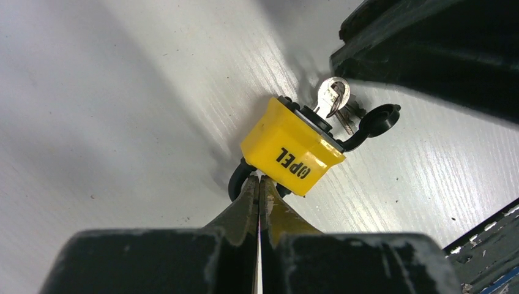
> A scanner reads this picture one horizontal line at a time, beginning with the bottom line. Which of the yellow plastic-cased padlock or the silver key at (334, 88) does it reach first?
the yellow plastic-cased padlock
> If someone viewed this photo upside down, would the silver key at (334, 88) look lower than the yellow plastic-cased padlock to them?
yes
